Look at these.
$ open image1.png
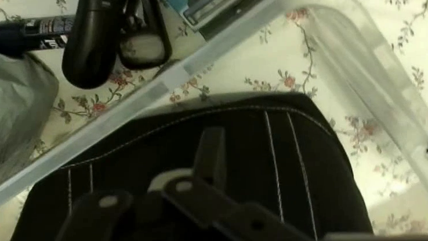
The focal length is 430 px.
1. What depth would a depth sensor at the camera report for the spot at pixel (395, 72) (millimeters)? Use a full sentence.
From the viewpoint of this photo, the spot at pixel (395, 72) is 222 millimetres away.
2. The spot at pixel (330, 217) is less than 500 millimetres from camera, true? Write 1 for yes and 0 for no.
1
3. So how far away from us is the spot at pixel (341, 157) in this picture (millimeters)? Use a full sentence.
The distance from the camera to the spot at pixel (341, 157) comes out to 473 millimetres.
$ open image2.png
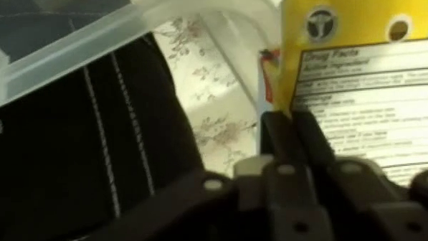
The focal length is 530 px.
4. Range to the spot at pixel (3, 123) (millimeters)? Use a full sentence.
The estimated depth of the spot at pixel (3, 123) from the camera is 369 millimetres.
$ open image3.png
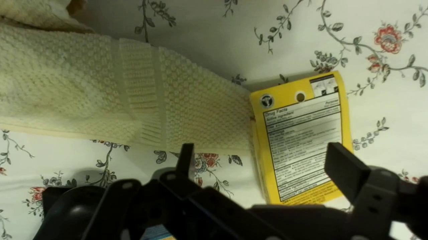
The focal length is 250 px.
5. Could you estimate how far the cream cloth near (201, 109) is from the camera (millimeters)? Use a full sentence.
The z-distance from the camera to the cream cloth near (201, 109) is 191 millimetres.
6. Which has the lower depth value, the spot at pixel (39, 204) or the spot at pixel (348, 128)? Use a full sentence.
When the spot at pixel (39, 204) and the spot at pixel (348, 128) are compared by distance to the camera, the closer is the spot at pixel (348, 128).
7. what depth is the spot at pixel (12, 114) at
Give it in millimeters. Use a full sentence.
The distance between the lens and the spot at pixel (12, 114) is 189 millimetres.
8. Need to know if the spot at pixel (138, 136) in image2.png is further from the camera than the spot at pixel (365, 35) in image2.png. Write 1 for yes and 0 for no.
1
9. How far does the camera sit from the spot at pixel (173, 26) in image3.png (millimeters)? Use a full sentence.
The camera depth at the spot at pixel (173, 26) in image3.png is 199 millimetres.
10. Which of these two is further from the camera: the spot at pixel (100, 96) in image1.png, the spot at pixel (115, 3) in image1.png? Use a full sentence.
Between the spot at pixel (100, 96) in image1.png and the spot at pixel (115, 3) in image1.png, the more distant from the lens is the spot at pixel (100, 96) in image1.png.
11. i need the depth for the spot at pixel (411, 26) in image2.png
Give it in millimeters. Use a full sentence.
The depth of the spot at pixel (411, 26) in image2.png is 159 millimetres.
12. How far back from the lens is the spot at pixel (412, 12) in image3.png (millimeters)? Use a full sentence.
The spot at pixel (412, 12) in image3.png sits 202 millimetres from the camera.
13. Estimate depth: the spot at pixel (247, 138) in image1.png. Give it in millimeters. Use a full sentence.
Seen from the camera, the spot at pixel (247, 138) in image1.png lies at a depth of 437 millimetres.
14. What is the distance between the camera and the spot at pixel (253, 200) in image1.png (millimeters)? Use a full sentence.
The distance between the lens and the spot at pixel (253, 200) in image1.png is 389 millimetres.
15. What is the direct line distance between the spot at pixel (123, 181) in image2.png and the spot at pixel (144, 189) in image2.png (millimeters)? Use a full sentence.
The direct distance between the spot at pixel (123, 181) in image2.png and the spot at pixel (144, 189) in image2.png works out to 17 millimetres.
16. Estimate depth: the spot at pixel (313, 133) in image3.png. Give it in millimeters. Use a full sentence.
Looking through the camera, the spot at pixel (313, 133) in image3.png is about 199 millimetres away.
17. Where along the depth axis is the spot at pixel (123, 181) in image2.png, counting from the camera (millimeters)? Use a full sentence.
The distance from the camera to the spot at pixel (123, 181) in image2.png is 380 millimetres.
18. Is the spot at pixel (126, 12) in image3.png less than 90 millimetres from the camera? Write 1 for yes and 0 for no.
0
